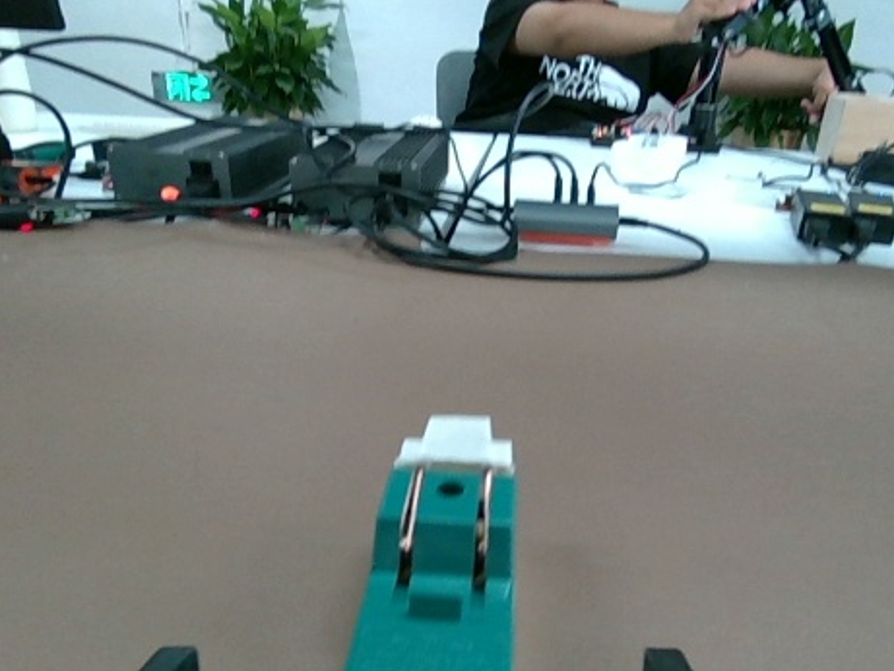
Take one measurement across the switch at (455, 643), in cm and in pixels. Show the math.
True size ≈ 4.2 cm
Edges: (352, 640), (513, 645)
Size in the image = √((513 − 352)² + (645 − 640)²) = 161 px
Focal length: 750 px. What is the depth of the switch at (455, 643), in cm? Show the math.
Distance from the camera = focal length × true size / size in the image = 750 × 4.2 / 161 = 19.6 cm
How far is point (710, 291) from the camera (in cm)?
55.5
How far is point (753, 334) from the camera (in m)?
0.484
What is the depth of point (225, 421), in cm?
36.0
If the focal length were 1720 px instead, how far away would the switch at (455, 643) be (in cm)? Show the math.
Distance from the camera = focal length × true size / size in the image = 1720 × 4.2 / 161 = 44.9 cm
